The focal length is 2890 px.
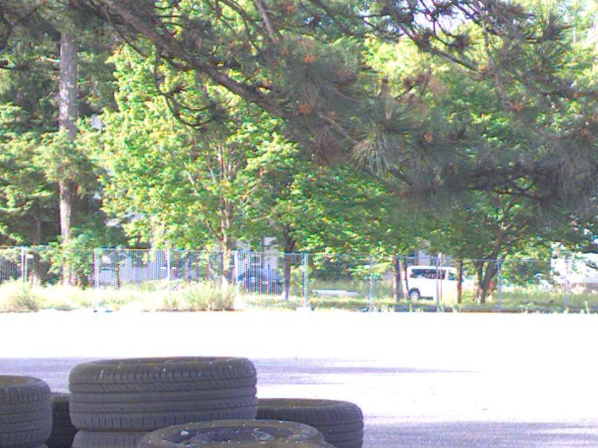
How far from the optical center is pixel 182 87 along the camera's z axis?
1106 cm

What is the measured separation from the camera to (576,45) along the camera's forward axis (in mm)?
10421

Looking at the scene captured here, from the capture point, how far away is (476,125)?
10697 millimetres

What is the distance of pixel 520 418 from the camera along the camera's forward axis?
2643cm
